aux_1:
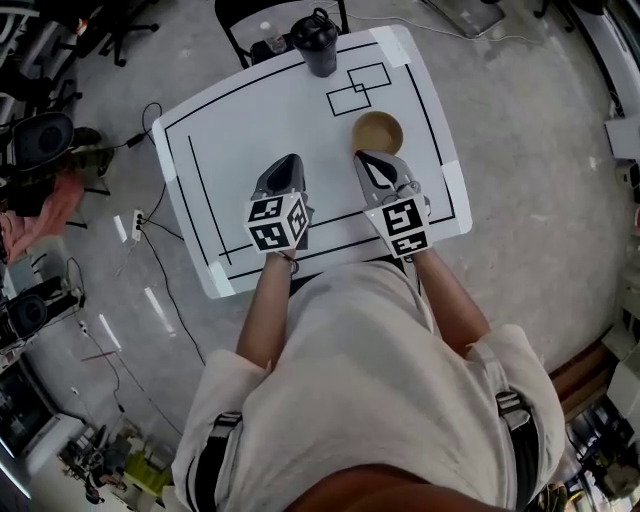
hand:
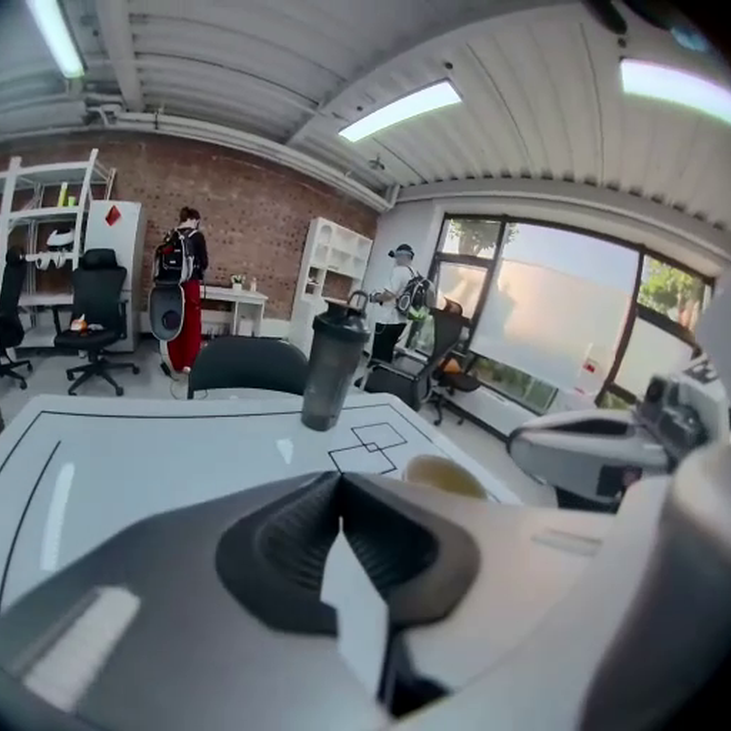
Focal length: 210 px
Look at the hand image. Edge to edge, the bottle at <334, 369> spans 81 millimeters.
